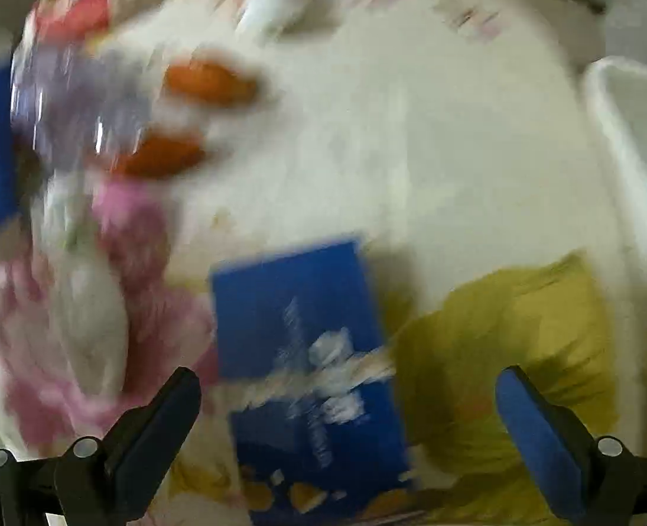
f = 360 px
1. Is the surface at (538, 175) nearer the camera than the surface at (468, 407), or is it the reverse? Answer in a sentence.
Weighing the surface at (538, 175) against the surface at (468, 407) for camera distance, the nearer is the surface at (468, 407).
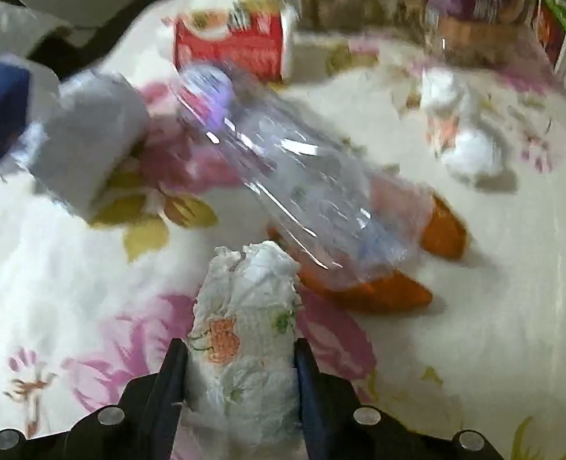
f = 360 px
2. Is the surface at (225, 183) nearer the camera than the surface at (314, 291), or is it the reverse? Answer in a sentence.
Weighing the surface at (225, 183) against the surface at (314, 291) for camera distance, the nearer is the surface at (314, 291).
